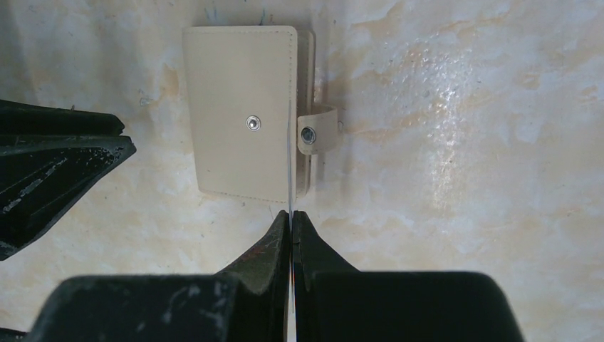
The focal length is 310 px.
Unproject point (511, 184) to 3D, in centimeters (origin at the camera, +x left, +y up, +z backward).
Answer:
(-12.6, -0.7, -18.4)

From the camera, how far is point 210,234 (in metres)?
0.248

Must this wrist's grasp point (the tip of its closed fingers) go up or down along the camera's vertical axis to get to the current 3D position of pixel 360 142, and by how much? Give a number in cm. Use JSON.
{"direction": "up", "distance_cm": 3.9}

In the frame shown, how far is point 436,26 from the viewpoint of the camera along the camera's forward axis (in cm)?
16.2

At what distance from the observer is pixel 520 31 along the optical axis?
6.11 inches

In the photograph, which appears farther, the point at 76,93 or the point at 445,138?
the point at 76,93

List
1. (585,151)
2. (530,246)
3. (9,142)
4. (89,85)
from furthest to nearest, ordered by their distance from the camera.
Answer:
(89,85)
(530,246)
(585,151)
(9,142)

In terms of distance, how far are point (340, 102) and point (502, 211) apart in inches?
4.83

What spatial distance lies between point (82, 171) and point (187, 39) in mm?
96

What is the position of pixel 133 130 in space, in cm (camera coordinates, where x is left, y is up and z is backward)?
(12.6, 3.2, -22.8)

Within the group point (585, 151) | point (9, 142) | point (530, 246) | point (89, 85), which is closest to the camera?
point (9, 142)

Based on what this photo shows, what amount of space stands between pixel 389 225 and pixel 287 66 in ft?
0.407

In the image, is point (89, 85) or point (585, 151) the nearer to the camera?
point (585, 151)

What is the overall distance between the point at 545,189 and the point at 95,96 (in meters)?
0.307

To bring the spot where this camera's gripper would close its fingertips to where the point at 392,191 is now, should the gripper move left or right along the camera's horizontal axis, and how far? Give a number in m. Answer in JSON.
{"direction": "right", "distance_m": 0.063}

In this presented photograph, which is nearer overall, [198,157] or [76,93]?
[198,157]

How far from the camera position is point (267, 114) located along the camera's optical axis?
0.578ft

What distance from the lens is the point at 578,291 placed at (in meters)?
0.199

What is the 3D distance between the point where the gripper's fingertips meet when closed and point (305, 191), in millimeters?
58

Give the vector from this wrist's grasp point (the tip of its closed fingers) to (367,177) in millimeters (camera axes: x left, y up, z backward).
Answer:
(-47, 17, -53)

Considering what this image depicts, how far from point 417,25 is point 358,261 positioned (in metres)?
0.159

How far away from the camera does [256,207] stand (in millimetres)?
229

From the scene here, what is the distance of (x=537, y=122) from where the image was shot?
168 mm

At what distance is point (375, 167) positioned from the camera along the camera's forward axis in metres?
0.198

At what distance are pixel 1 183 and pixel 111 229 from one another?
5.23 inches

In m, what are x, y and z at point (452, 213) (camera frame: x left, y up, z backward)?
(-0.097, -0.026, -0.198)

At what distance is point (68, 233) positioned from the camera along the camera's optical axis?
0.285 metres
